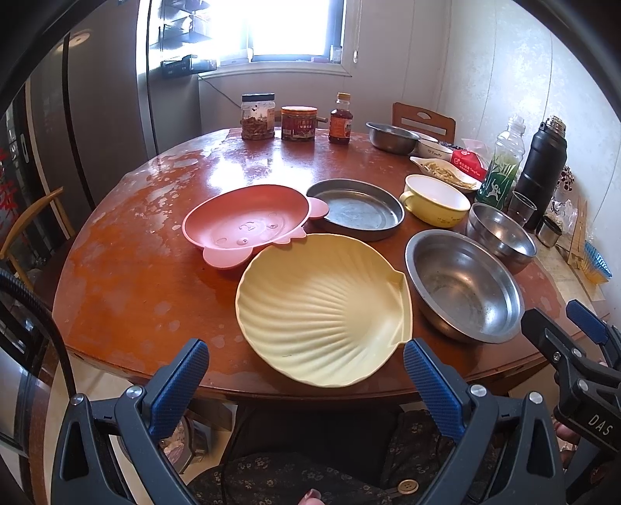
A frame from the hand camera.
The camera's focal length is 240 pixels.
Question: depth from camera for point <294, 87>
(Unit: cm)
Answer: About 111.0 centimetres.

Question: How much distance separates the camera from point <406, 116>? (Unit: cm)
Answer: Its depth is about 105.1 centimetres.

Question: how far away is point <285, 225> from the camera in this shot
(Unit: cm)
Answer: Roughly 28.4 centimetres.

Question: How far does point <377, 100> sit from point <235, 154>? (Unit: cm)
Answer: I get 120.3 centimetres.

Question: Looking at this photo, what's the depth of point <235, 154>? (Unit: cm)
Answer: Roughly 49.4 centimetres from the viewpoint.

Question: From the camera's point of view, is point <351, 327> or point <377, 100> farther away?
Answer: That's point <377, 100>.

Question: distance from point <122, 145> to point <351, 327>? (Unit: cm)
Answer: roughly 111.0 centimetres

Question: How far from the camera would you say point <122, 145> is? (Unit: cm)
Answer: Approximately 66.7 centimetres.

